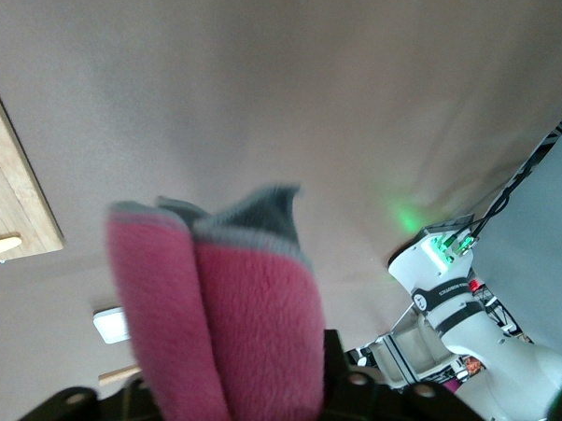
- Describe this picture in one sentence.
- A tilted view looks up at a pale ceiling, with two fuzzy pink, grey-tipped gripper fingers in front and a white robot arm with a glowing green light on the right.
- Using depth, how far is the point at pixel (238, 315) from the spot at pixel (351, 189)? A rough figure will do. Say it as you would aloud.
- fifty centimetres
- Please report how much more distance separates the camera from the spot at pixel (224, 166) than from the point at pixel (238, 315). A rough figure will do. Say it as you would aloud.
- thirty-four centimetres
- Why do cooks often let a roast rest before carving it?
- Resting helps the meat hold on to more of its juices when it is cut.
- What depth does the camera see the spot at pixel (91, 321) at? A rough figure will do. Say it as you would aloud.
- fifty-nine centimetres
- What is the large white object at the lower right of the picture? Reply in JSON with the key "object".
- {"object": "robot arm"}
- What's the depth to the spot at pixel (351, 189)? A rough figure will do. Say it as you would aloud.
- fifty-eight centimetres
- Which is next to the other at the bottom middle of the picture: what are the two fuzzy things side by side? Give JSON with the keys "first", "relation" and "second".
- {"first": "left pink fuzzy finger", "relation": "next to", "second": "right pink fuzzy finger"}
